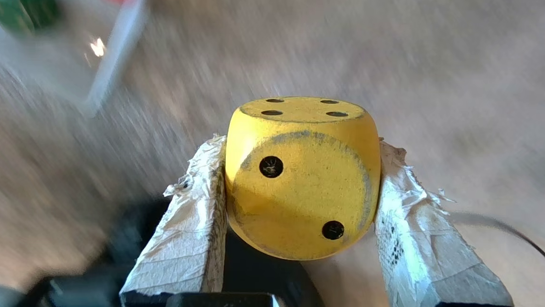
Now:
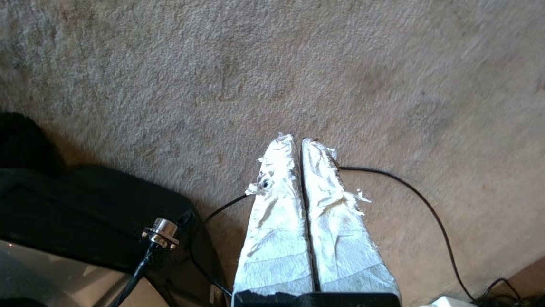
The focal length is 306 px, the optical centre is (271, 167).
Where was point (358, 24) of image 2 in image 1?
[443, 99]
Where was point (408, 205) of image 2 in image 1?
[517, 245]
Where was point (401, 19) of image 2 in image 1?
[493, 86]
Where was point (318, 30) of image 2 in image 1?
[401, 110]
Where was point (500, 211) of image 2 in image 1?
out of view
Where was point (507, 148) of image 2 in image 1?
out of view
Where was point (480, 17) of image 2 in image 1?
out of view
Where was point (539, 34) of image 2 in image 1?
out of view
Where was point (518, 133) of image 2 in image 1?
out of view
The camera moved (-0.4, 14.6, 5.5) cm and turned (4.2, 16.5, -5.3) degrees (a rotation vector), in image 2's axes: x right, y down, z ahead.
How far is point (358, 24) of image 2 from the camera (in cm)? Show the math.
Match in image 1: (443, 99)
Lens distortion: small
Without the rotation = (443, 99) rotated by (-4.2, -16.5, 5.3) degrees = (343, 139)
Disparity in y = 139 - 24 = 115 px
Pixels from centre = 139 - 167 = -28 px
Depth = (focal length * move down - pixels from centre * move ahead) / disparity = (306 * 14.6 - (-28) * 5.5) / 115 = (4467.6 - (-154)) / 115 = 4621.6 / 115 = 40.2 cm
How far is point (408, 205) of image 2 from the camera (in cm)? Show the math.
Match in image 1: (517, 245)
Lens distortion: small
Without the rotation = (517, 245) rotated by (-4.2, -16.5, 5.3) degrees = (392, 271)
Disparity in y = 271 - 205 = 66 px
Pixels from centre = 271 - 167 = 104 px
Depth = (focal length * move down - pixels from centre * move ahead) / disparity = (306 * 14.6 - 104 * 5.5) / 66 = (4467.6 - 572) / 66 = 3895.6 / 66 = 59.0 cm
